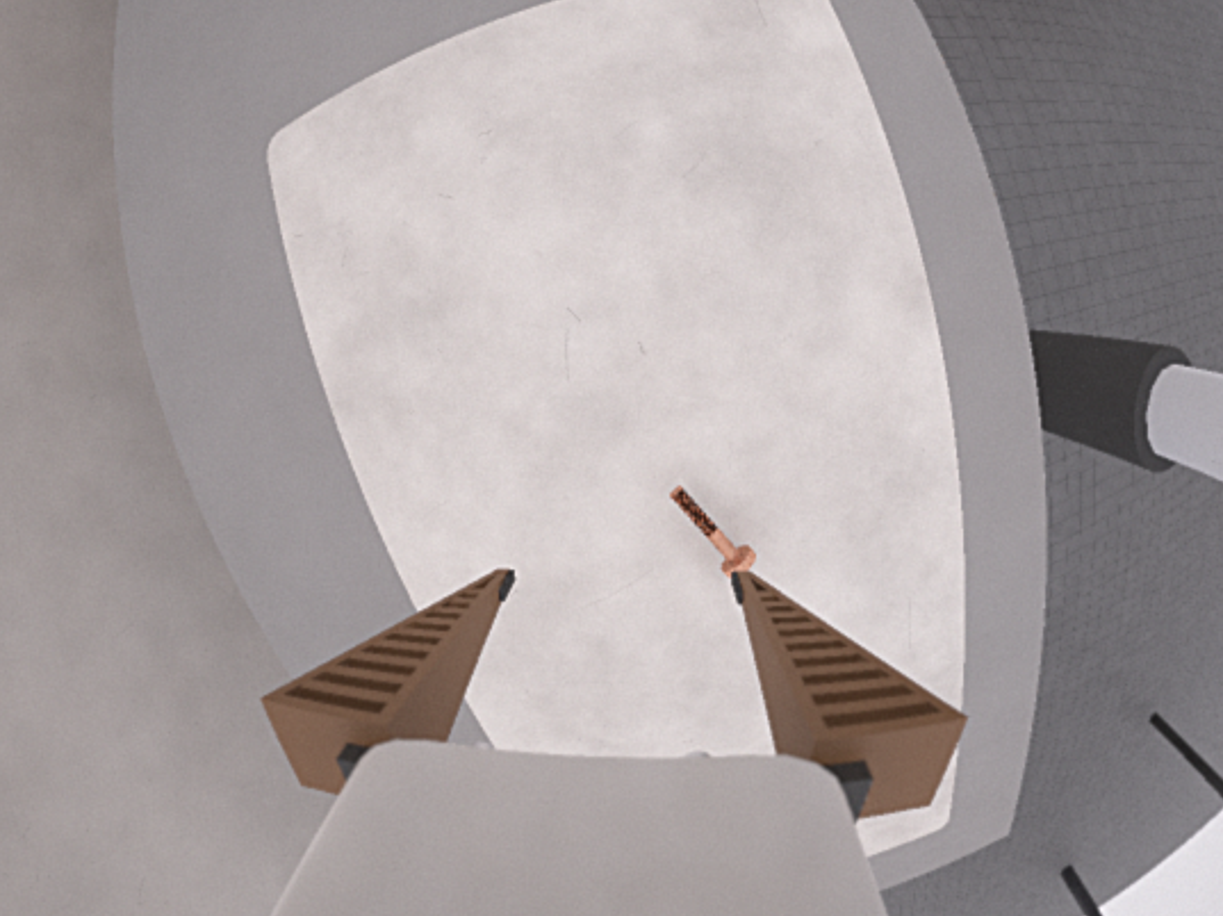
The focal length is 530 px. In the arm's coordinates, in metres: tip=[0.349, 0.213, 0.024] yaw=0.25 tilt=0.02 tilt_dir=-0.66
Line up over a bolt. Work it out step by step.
Bolt: pixel (736, 554)
Spot straight below the gripper: (630, 486)
Offset right in the picture: about 0.055 m
Offset up in the picture: about -0.033 m
Picture right, in the arm's axes = (cos(yaw), sin(yaw)) = (cos(0.25), sin(0.25)) = (0.969, 0.247)
Picture up, in the arm's axes = (-sin(yaw), cos(yaw)) = (-0.247, 0.969)
Move = offset right * picture right + offset up * picture up = 0.055 * (0.969, 0.247) + (-0.033) * (-0.247, 0.969) = (0.061, -0.018) m
Goal = tip + move = (0.349, 0.213) + (0.061, -0.018) = (0.410, 0.195) m
Length of the move = sqrt(0.061^2 + (-0.018)^2) = 0.064 m
Lined up before the move (within 0.02 m)? 0.064 >= 0.02, so no
